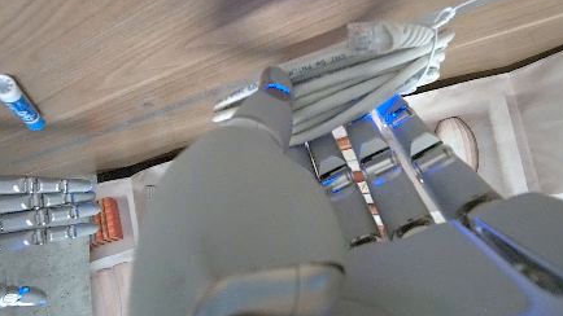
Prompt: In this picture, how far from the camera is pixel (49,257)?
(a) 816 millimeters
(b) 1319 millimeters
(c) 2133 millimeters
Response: a

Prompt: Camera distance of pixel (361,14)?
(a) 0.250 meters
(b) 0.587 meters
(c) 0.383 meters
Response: a

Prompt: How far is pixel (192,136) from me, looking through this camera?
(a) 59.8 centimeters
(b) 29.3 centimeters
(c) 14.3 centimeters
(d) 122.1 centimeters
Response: a

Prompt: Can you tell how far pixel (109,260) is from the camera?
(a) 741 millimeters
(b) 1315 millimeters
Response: a

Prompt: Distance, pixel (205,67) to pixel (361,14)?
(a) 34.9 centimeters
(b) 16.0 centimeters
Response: b

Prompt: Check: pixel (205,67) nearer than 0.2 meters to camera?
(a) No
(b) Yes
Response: a

